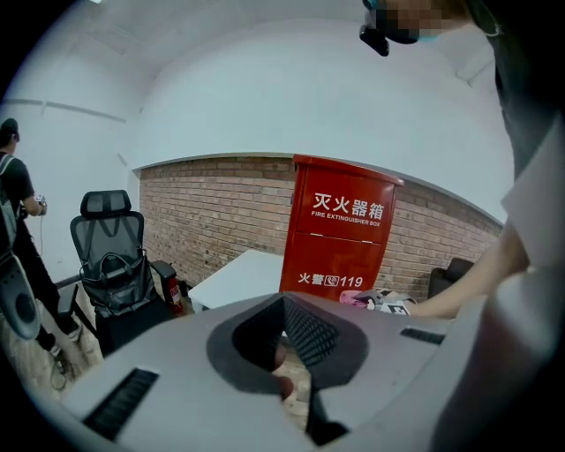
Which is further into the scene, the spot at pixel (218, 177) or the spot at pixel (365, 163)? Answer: spot at pixel (218, 177)
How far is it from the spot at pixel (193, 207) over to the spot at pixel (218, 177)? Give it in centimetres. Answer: 38.4
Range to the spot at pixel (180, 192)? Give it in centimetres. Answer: 112.8
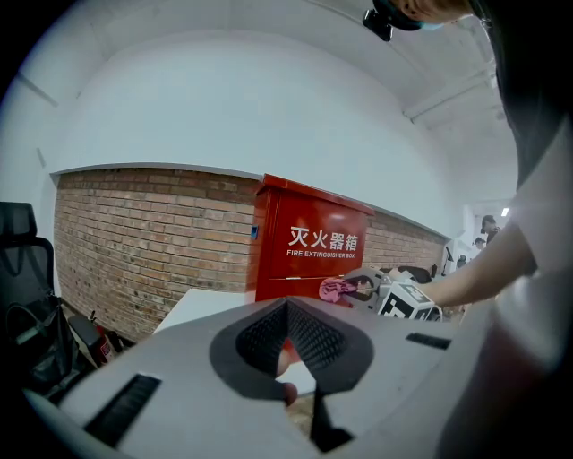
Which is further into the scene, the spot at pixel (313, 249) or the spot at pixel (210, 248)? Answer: spot at pixel (210, 248)
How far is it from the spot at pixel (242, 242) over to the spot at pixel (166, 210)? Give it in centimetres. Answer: 51.0
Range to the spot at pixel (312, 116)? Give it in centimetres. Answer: 72.6
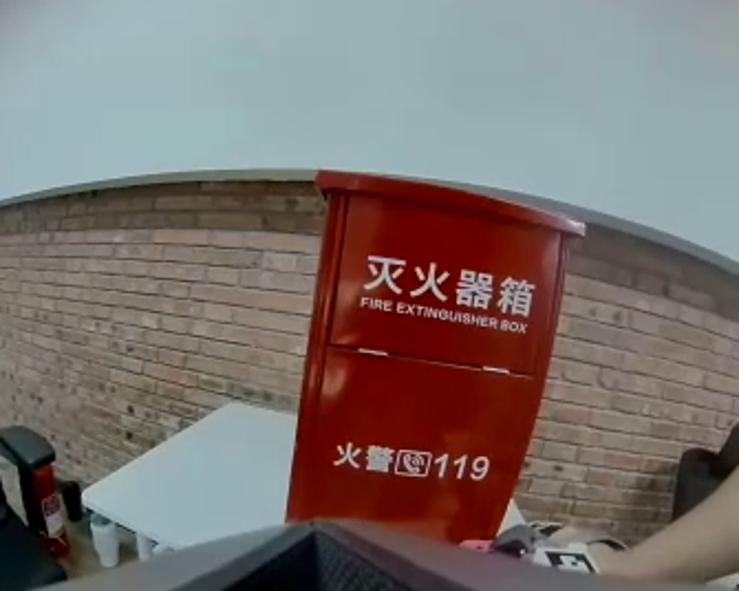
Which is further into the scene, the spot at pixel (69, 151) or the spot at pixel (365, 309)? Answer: spot at pixel (69, 151)
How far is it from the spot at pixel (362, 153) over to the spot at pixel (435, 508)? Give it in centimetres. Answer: 78.0
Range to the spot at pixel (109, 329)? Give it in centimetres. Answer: 101.7
